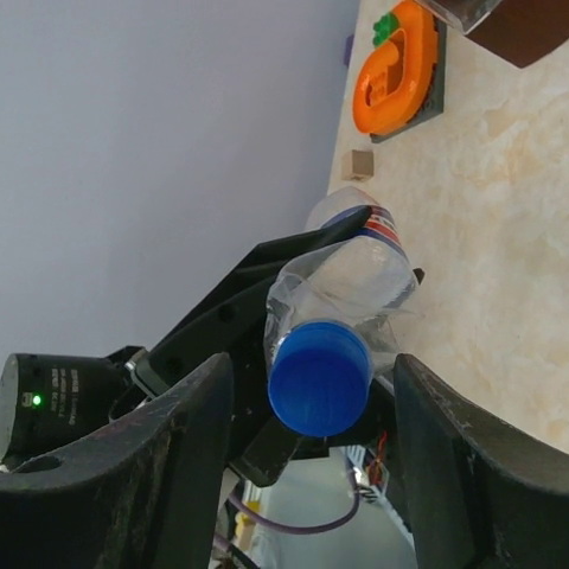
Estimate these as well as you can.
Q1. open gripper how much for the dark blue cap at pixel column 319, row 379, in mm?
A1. 30mm or so.

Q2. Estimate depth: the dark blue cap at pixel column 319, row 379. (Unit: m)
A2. Approximately 0.148m.

